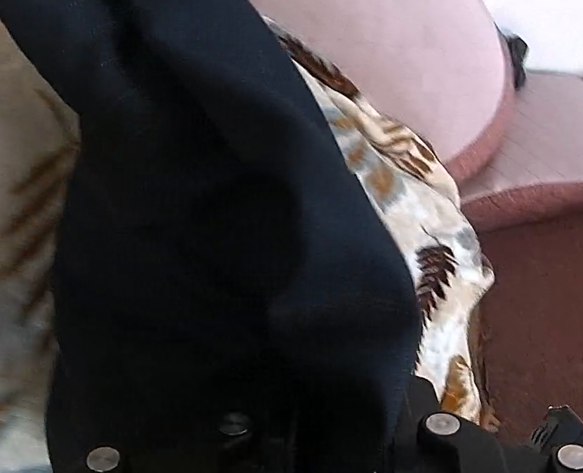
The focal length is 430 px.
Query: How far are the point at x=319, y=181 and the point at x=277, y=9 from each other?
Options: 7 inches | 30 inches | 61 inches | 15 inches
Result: 15 inches
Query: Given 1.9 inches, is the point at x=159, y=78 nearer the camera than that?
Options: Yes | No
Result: No
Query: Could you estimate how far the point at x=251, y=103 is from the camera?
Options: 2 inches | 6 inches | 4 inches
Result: 4 inches
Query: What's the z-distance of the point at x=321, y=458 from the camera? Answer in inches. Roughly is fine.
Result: 4 inches.
